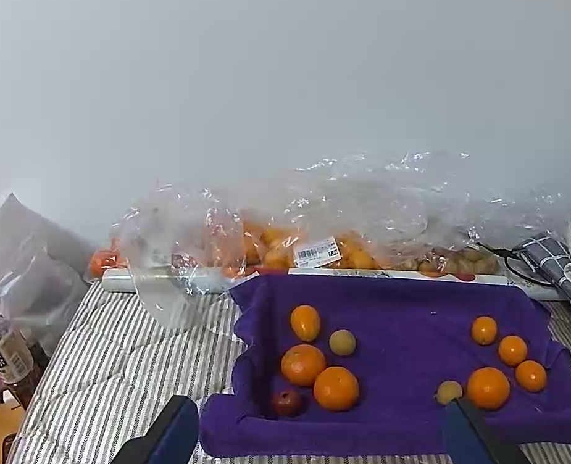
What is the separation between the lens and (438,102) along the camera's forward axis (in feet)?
1.67

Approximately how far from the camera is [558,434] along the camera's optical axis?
0.800ft

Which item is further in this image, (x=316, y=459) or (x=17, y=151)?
(x=17, y=151)

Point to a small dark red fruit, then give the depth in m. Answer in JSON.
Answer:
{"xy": [287, 403], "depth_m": 0.291}

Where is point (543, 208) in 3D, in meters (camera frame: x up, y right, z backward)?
(0.048, 0.362, -0.450)

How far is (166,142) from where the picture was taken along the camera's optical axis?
539mm

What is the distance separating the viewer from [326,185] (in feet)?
1.70

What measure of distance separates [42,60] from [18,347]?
428mm

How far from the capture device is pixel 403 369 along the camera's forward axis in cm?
34.2

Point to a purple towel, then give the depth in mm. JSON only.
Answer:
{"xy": [402, 323], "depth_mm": 402}

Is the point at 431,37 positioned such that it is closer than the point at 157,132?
Yes

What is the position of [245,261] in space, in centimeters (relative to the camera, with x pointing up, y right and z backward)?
(-3.5, -4.8, -45.5)

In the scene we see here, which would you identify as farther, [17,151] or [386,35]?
[17,151]

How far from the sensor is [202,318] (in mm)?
424

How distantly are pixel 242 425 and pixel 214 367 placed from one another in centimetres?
10.8

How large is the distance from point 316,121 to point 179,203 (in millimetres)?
219

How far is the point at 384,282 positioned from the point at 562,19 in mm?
534

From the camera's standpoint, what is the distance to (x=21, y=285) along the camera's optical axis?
458mm

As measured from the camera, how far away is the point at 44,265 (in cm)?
49.9
